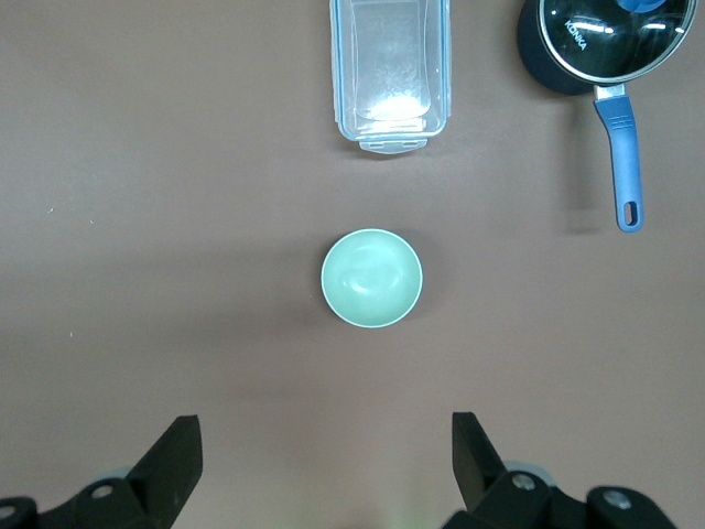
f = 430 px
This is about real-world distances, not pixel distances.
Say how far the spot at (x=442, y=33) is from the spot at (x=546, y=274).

13.9 in

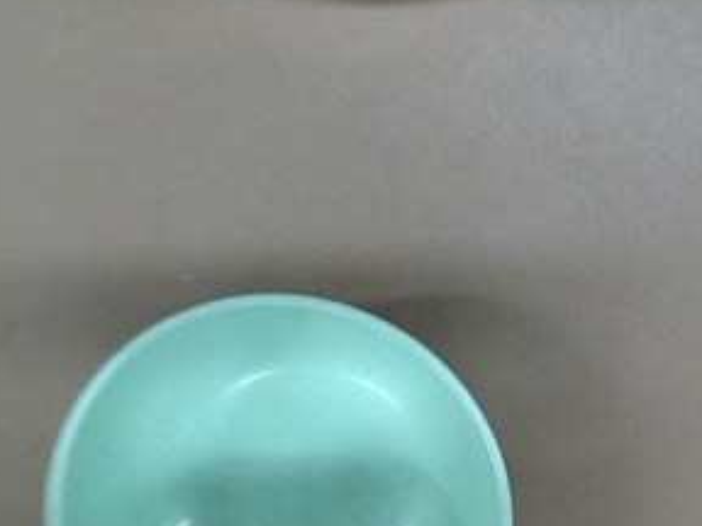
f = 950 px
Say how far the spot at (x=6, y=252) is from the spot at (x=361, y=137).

4.9 in

